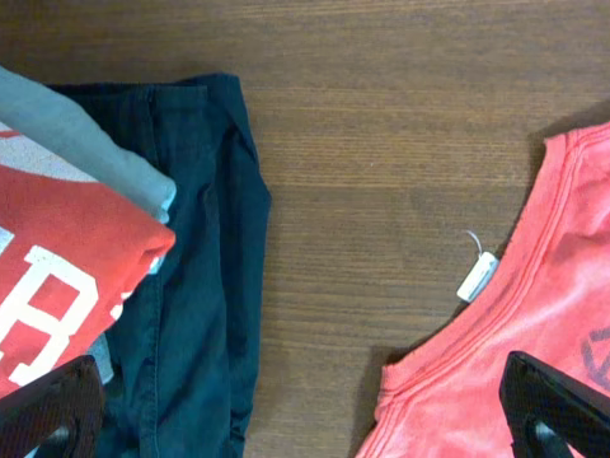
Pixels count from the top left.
Prompt: Camera-to-spot at pixel column 14, row 160 range in m? Answer in a sentence.
Response: As far as I can tell, the spot at pixel column 14, row 160 is 0.169 m from the camera.

Prompt: distance from camera to the dark navy garment at column 202, row 255 in m? Answer in a sentence.
Response: The range from the camera to the dark navy garment at column 202, row 255 is 0.235 m.

Prompt: Okay, the spot at pixel column 137, row 113 versus the spot at pixel column 43, row 166: which one's closer to the camera? Answer in a sentence.
Response: In the depth comparison of the spot at pixel column 137, row 113 and the spot at pixel column 43, row 166, the closer one is the spot at pixel column 43, row 166.

Prompt: In the actual world, the dark navy garment at column 202, row 255 is how far from the spot at pixel column 394, row 298 in m? Answer in a sentence.
Response: Measured in 3D, the distance from the dark navy garment at column 202, row 255 to the spot at pixel column 394, row 298 is 0.119 m.

Prompt: Is the spot at pixel column 286, row 154 nearer the camera than the spot at pixel column 134, row 238, or is it the reverse? Answer in a sentence.
Response: Of the spot at pixel column 286, row 154 and the spot at pixel column 134, row 238, the lower depth value goes to the spot at pixel column 134, row 238.

Prompt: Please give distance of the spot at pixel column 14, row 160 from the spot at pixel column 43, row 166. I need it in m. Answer in a sentence.
Response: The actual distance between the spot at pixel column 14, row 160 and the spot at pixel column 43, row 166 is close to 0.010 m.

